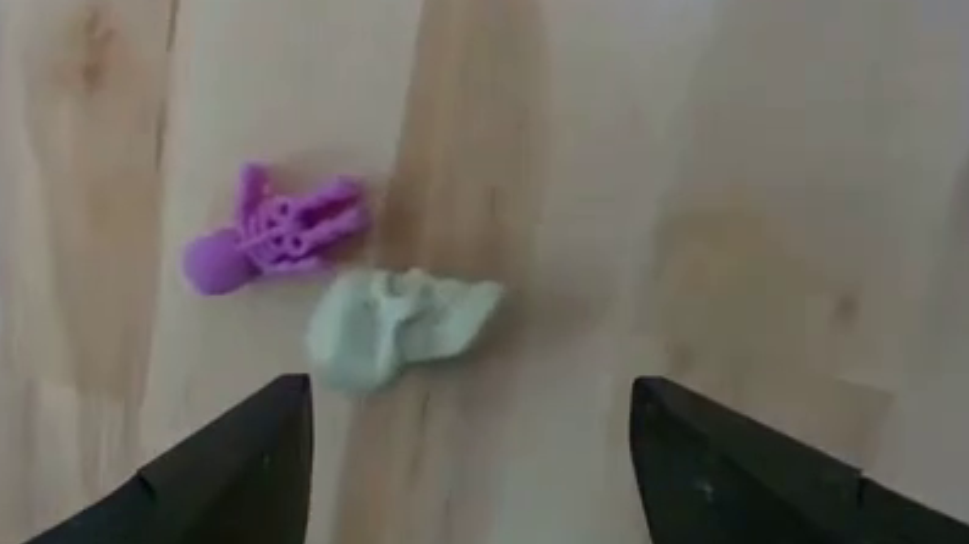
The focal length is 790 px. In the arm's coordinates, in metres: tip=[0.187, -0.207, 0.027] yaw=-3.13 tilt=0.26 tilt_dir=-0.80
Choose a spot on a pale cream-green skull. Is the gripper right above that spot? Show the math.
Pale cream-green skull: pixel (399, 318)
Going straight down, the gripper lands at: (493, 345)
Gap right in the image: about -0.016 m
Gap up in the image: about 0.007 m
Image right, in the arm's axes = (cos(yaw), sin(yaw)) = (cos(-3.13), sin(-3.13)) = (-1.000, -0.012)
Image up, in the arm's axes = (-sin(yaw), cos(yaw)) = (0.012, -1.000)
Move = gap right * image right + gap up * image up = -0.016 * (-1.000, -0.012) + 0.007 * (0.012, -1.000) = (0.016, -0.007) m
Target = tip + move = (0.187, -0.207) + (0.016, -0.007) = (0.203, -0.214) m
Length of the move = sqrt(0.016^2 + (-0.007)^2) = 0.017 m
Lined up (within 0.02 m)? 0.017 < 0.02, so yes
